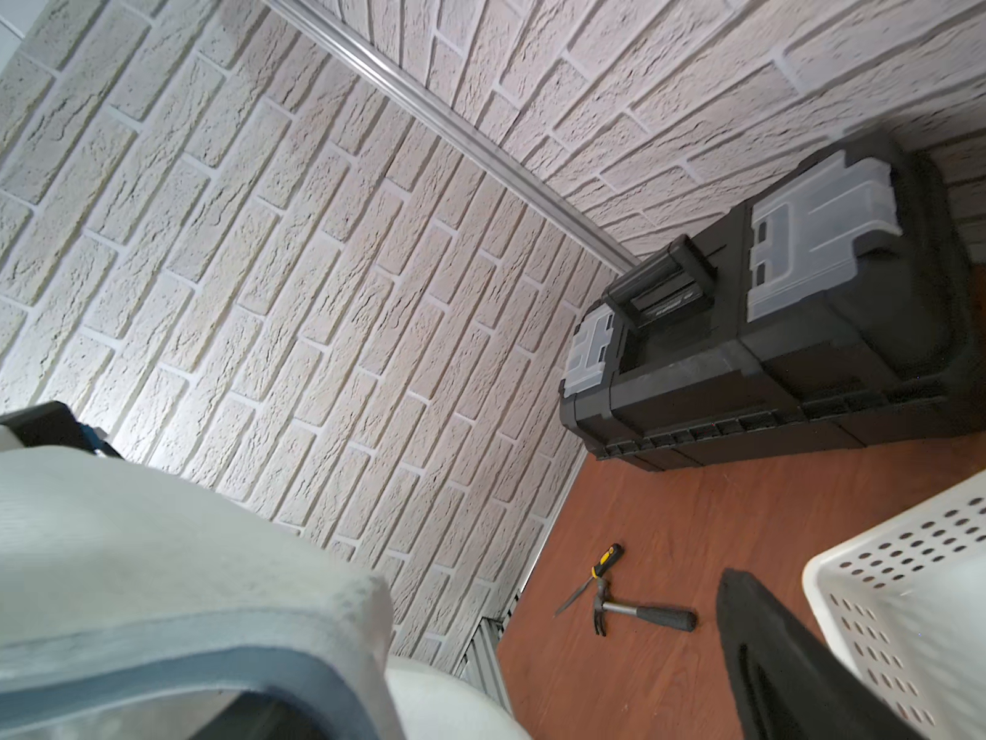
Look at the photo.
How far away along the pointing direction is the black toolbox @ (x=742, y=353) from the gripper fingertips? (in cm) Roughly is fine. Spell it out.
twenty-five centimetres
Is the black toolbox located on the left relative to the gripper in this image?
no
